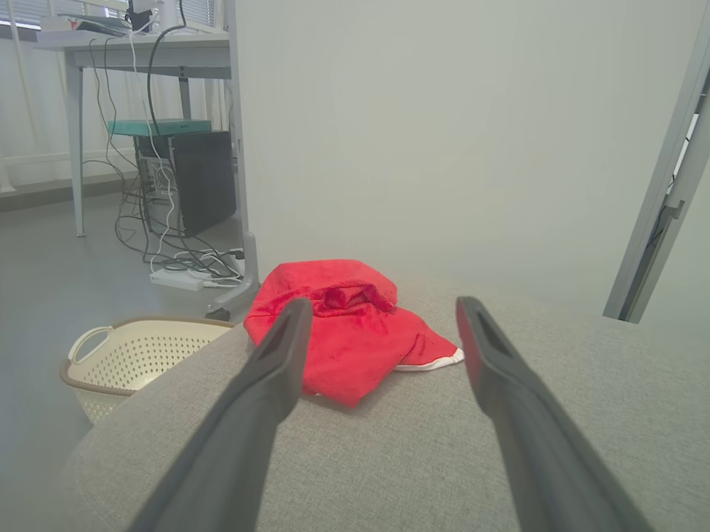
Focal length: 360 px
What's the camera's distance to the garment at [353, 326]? 0.357 m from the camera.
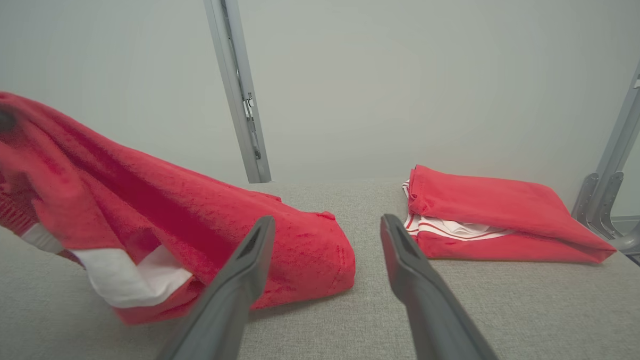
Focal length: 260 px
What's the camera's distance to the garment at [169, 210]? 0.166 m from the camera.
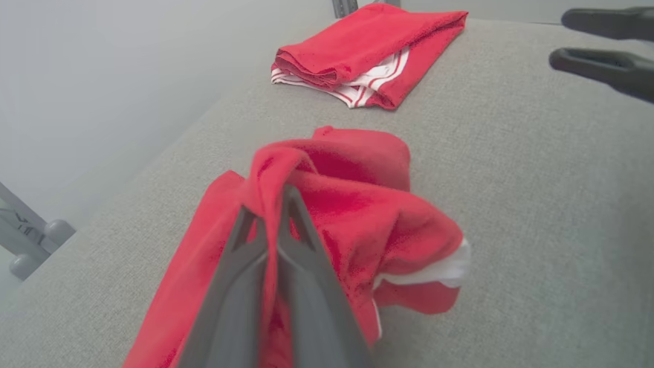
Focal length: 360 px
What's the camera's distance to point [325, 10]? 1.045 m from the camera.
